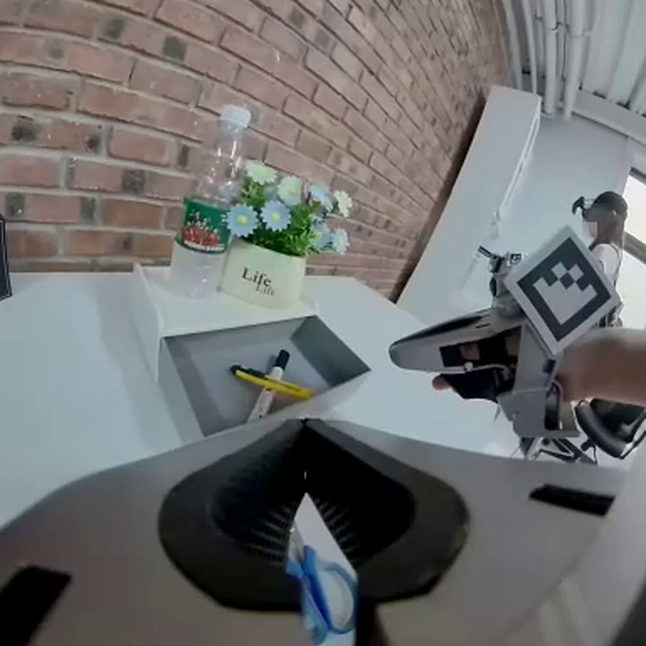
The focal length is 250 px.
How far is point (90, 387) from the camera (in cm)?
21.2
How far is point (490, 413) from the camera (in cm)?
40.8
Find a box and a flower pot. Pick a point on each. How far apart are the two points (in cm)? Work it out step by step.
Box: pixel (337, 352), depth ≈ 36.3 cm
Flower pot: pixel (258, 280), depth ≈ 33.1 cm
Difference in the image plane ≈ 15.2 cm
Depth difference = 36.3 − 33.1 = 3.2 cm
Total distance = √(difference in the image plane² + depth difference²) = √(15.2² + 3.2²) = 15.5 cm
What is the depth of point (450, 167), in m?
1.138
